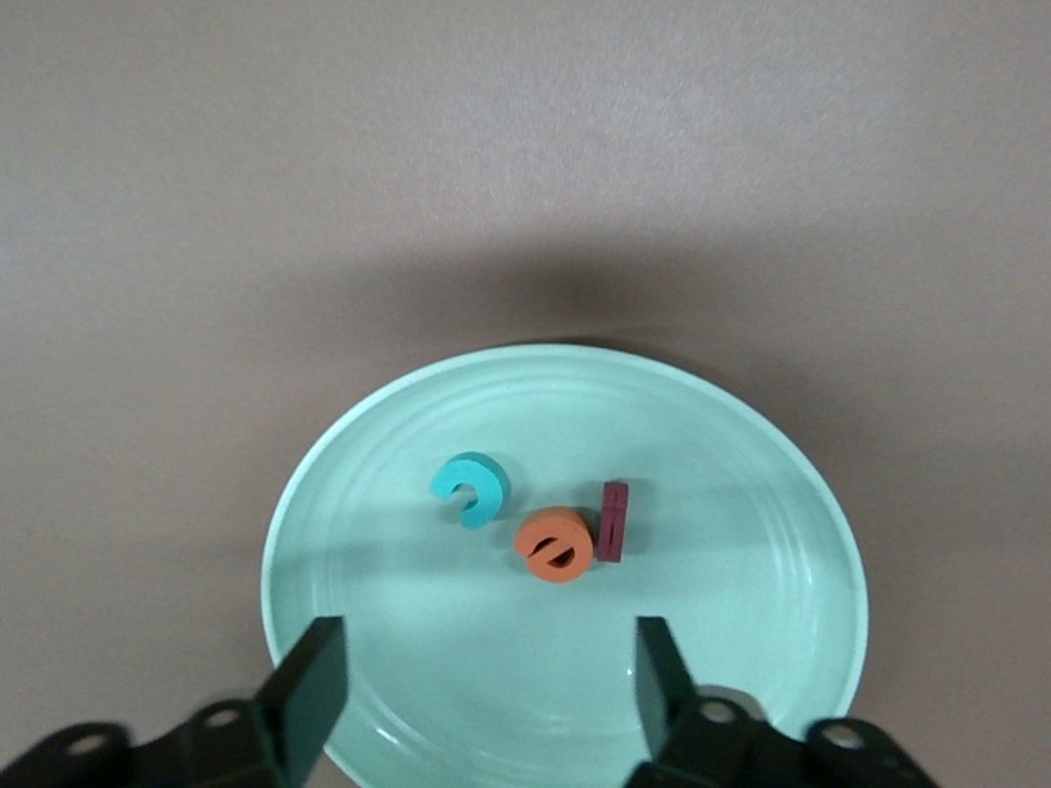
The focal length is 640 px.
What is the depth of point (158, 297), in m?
0.21
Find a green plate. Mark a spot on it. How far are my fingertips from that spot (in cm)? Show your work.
Where the fingertips would meet: at (490, 641), depth: about 16.4 cm
Green plate: at (490, 672), depth: about 23.2 cm
Ahead = object depth - fingertip depth = 23.2 - 16.4 = 6.8 cm
Right of the fingertips: about -0.4 cm
Down from the fingertips: about 3.7 cm
Distance = sqrt(ahead^2 + right^2 + down^2) = sqrt(6.8^2 + (-0.4)^2 + 3.7^2) = 7.8 cm
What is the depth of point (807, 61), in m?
0.17
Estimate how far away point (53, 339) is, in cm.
21.8
